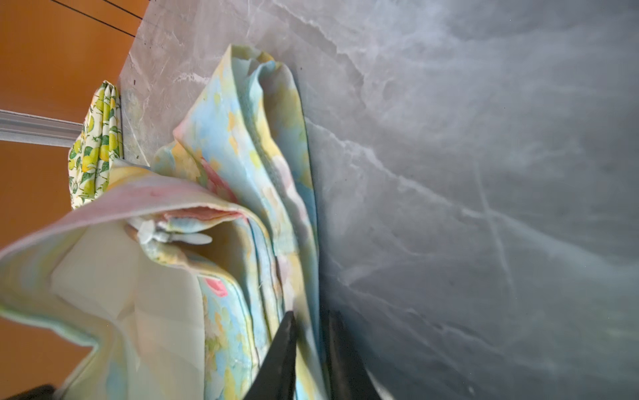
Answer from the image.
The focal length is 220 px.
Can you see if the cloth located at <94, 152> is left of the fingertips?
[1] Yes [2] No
1
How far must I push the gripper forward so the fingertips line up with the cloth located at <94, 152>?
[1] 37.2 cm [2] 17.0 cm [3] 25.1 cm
3
